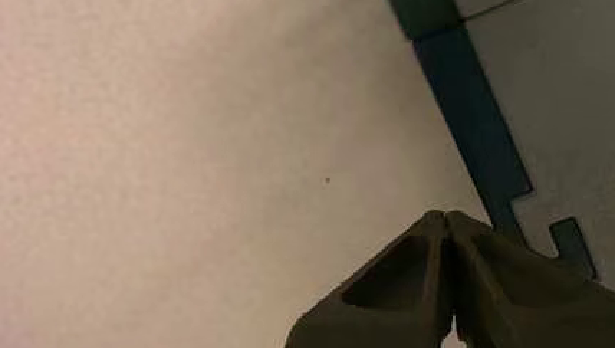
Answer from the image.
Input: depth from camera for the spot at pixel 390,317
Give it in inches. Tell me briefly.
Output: The spot at pixel 390,317 is at a depth of 3.4 in.
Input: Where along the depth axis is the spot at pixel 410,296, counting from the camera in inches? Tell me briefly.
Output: The distance from the camera to the spot at pixel 410,296 is 3.7 in.
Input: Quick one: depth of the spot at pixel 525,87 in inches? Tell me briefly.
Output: The spot at pixel 525,87 lies at roughly 4.4 in from the camera.
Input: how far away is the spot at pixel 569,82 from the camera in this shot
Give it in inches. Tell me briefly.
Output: The spot at pixel 569,82 appears at a camera distance of 4.3 in.
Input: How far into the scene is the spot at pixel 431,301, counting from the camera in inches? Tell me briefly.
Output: Measured from the camera, the spot at pixel 431,301 is 3.6 in away.
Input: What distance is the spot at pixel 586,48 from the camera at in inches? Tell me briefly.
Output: The spot at pixel 586,48 sits 4.2 in from the camera.
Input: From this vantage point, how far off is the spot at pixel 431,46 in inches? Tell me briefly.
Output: The range from the camera to the spot at pixel 431,46 is 4.4 in.
